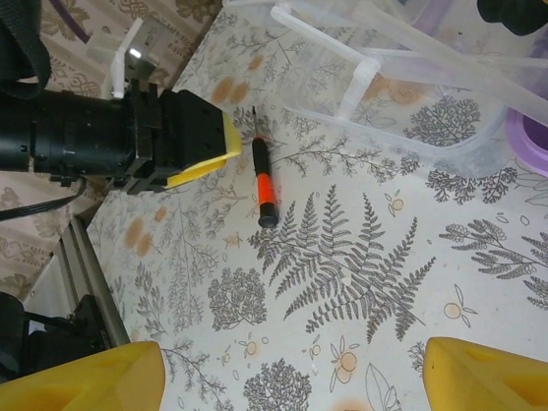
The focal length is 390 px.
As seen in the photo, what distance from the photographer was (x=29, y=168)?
9.91 inches

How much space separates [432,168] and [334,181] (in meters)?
0.074

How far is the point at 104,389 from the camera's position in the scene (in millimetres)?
68

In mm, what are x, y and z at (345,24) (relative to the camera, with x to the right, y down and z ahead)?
(30, -76, 159)

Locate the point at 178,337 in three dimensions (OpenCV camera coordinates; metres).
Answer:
(-0.083, 0.115, 0.335)

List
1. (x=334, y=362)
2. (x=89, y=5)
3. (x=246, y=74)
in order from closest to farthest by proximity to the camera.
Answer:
(x=334, y=362) → (x=246, y=74) → (x=89, y=5)

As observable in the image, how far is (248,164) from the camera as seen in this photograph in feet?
1.201

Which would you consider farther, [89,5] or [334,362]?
[89,5]

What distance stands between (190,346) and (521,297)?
248 mm

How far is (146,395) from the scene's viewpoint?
3.34 inches

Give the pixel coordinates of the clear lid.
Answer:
[385, 65]

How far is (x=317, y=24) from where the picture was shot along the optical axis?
0.173 meters

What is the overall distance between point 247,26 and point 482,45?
32.2cm

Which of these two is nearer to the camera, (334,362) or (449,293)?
(449,293)

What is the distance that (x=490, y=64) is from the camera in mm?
124

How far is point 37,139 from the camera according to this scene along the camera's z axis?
24.2cm

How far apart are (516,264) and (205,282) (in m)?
0.243

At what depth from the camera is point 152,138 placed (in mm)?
273
